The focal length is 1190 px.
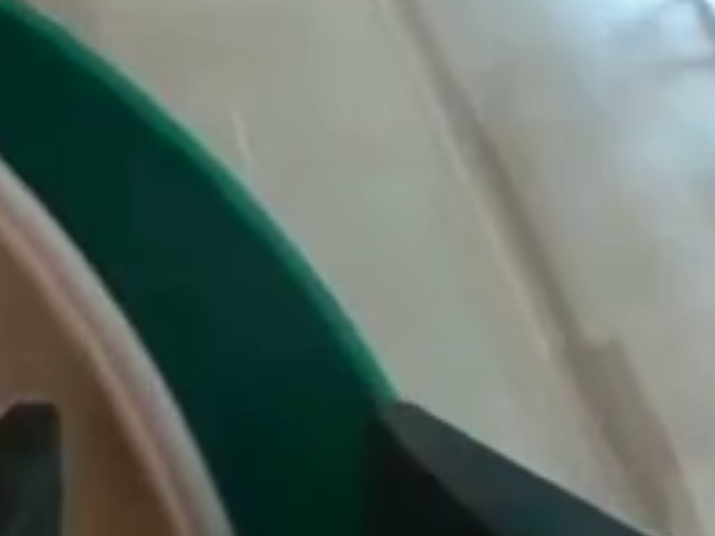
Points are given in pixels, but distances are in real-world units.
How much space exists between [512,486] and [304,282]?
5.5 cm

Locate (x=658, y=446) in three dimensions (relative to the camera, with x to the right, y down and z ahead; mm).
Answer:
(46, 28, 200)

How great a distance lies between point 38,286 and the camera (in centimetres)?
11.1

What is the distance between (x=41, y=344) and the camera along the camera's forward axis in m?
0.11

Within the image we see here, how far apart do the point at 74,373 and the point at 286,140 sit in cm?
9.4

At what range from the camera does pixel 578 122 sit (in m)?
0.22

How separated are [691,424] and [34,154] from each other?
0.387 ft

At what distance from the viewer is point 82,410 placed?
112 mm

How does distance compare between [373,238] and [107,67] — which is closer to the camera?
[107,67]

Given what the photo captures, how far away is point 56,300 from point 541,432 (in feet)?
0.34

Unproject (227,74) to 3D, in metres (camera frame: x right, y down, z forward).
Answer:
(-0.022, -0.033, 0.201)

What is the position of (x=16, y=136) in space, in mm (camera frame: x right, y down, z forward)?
(-42, -16, 141)

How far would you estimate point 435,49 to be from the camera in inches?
8.63

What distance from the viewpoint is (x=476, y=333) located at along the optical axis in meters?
0.20

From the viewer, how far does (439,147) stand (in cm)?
21.0

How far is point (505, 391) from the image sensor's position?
194 millimetres

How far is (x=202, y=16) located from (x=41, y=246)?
0.333 feet

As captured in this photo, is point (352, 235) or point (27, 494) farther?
point (352, 235)

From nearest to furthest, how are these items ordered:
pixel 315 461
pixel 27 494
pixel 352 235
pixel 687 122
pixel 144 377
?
pixel 27 494, pixel 144 377, pixel 315 461, pixel 352 235, pixel 687 122

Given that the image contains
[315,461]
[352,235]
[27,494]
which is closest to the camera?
[27,494]

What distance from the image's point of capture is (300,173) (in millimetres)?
198

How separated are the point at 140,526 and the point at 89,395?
13mm

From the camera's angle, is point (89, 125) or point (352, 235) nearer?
point (89, 125)
